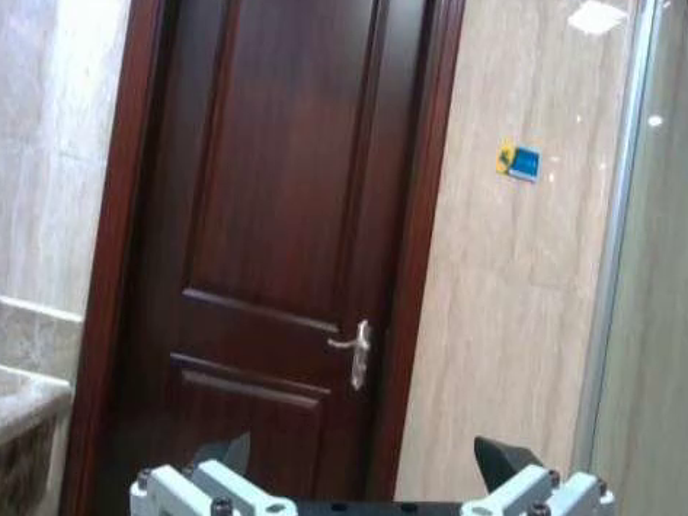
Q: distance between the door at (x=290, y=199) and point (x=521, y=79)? 68 cm
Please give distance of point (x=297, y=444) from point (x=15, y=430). 67 cm
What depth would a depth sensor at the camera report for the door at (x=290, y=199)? 131 cm
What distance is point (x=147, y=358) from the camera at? 123 cm
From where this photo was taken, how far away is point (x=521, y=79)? 131 cm
